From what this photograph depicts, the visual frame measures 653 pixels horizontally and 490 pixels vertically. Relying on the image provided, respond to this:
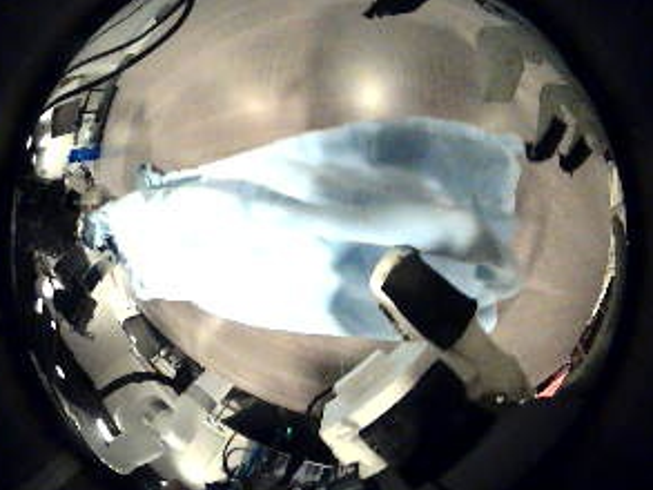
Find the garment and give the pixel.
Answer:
(324, 226)

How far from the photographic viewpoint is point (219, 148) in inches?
4.86

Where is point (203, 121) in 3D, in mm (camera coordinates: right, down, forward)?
(-124, -128, 119)

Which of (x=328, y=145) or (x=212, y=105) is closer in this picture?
(x=328, y=145)

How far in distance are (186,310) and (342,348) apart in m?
0.26

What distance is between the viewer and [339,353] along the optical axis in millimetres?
155

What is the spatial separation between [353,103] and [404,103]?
1.39 inches

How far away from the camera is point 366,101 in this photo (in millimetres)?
91

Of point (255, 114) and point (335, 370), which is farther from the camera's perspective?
point (335, 370)

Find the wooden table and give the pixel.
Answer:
[391,70]

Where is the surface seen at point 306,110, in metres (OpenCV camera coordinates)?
(-0.013, -0.098, 0.101)

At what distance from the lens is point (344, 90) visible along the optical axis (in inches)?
3.58

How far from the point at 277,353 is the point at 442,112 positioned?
0.28 meters

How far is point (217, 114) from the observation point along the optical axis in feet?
0.38

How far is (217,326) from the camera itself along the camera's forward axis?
197 mm

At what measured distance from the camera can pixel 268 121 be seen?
108 millimetres

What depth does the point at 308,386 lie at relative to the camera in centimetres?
18.9

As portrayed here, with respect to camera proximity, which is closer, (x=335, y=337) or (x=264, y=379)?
(x=335, y=337)

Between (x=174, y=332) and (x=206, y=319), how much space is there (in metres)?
0.21
